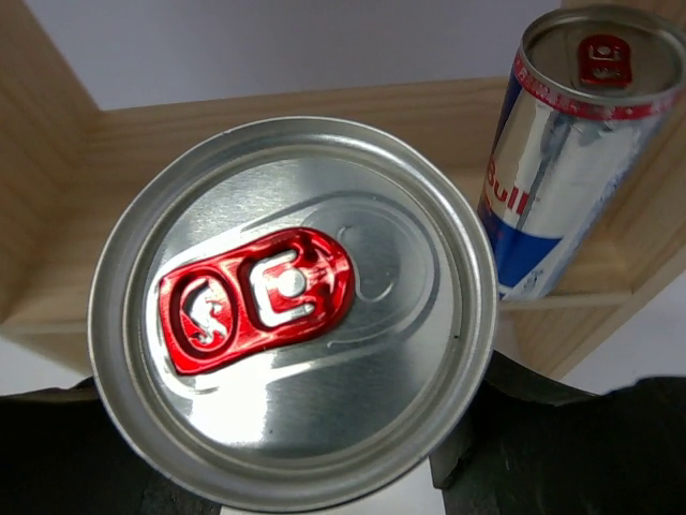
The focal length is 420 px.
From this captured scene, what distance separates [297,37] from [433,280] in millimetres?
425

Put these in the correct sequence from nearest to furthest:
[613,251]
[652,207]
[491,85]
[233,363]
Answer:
1. [233,363]
2. [652,207]
3. [613,251]
4. [491,85]

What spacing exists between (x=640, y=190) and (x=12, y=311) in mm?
365

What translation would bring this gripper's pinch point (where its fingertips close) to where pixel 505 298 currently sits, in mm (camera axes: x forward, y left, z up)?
(79, -89, -5)

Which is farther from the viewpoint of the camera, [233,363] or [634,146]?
[634,146]

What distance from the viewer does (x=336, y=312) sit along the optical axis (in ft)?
0.26

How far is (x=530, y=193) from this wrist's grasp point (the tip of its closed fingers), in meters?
0.09

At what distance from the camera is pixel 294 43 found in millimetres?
439

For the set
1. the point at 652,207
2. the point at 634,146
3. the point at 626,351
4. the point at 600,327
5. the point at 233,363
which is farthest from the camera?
the point at 626,351

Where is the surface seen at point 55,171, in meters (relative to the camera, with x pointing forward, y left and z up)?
(0.297, 0.212, 0.060)

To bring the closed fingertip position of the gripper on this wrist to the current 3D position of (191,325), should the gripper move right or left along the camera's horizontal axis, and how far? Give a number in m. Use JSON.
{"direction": "left", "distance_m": 0.025}

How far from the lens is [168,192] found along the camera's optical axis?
3.48 inches

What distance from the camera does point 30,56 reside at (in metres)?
0.28

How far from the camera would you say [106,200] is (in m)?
0.30

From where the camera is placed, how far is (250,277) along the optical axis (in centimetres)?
8.2

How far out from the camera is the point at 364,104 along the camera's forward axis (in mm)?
331

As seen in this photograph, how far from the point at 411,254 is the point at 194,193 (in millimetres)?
47

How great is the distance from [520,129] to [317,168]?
0.10m

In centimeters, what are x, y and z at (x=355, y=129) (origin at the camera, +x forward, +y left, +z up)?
(9.0, -0.1, 2.7)

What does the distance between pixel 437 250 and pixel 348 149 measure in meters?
0.03

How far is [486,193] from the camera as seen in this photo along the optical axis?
0.19 metres

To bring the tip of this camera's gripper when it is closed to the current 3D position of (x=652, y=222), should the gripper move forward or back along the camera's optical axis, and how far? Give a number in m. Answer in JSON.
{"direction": "forward", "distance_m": 0.060}

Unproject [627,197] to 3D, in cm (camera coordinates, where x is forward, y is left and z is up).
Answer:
(22.6, -15.0, 3.1)

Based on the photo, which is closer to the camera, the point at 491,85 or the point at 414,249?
the point at 414,249

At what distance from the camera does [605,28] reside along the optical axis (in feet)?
0.46

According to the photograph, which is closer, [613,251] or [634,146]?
[634,146]

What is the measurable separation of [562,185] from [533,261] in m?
0.05
